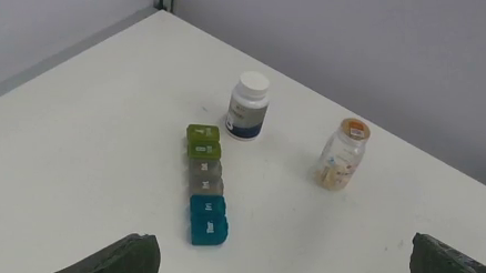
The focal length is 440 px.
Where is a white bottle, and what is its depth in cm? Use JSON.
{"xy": [244, 117], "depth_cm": 57.3}
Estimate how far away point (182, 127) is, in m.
0.595
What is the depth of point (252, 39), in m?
0.766
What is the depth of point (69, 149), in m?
0.524
